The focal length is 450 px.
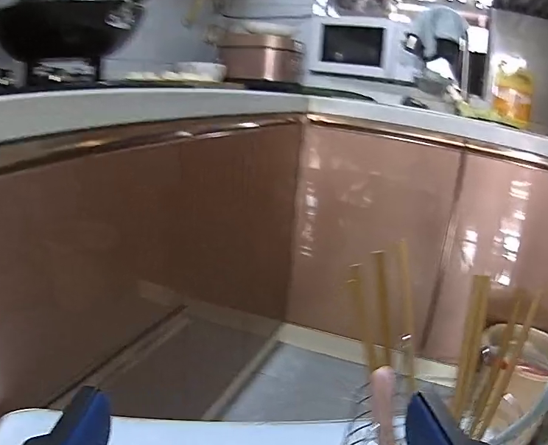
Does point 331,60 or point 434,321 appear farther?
point 331,60

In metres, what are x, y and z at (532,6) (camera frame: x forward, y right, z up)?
(1.300, 0.916, 0.791)

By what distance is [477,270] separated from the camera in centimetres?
118.0

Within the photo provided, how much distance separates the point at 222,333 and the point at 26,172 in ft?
2.183

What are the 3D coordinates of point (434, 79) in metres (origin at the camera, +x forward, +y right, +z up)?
(1.511, 0.574, 0.524)

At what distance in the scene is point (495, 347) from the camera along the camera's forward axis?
1.018 metres

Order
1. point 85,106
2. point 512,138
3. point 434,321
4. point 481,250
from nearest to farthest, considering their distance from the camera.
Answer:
1. point 85,106
2. point 512,138
3. point 481,250
4. point 434,321

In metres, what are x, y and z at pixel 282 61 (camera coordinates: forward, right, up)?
(1.567, 0.033, 0.581)

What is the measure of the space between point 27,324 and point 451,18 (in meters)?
1.472

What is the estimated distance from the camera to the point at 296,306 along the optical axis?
1.429 m

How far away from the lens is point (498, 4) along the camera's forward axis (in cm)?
137.0

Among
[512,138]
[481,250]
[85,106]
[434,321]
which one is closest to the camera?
[85,106]

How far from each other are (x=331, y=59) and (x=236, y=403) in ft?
4.283

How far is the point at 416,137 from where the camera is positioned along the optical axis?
1.163m

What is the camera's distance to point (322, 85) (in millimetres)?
1760

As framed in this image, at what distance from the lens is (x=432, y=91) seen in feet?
5.092

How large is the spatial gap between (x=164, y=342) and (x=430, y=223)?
2.597 feet

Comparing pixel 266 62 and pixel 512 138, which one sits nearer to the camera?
pixel 512 138

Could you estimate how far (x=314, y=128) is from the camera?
1.269 metres

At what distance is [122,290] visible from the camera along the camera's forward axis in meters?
0.632

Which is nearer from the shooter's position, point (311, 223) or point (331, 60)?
point (311, 223)

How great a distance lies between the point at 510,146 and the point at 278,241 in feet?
2.236

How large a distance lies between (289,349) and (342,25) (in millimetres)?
1231
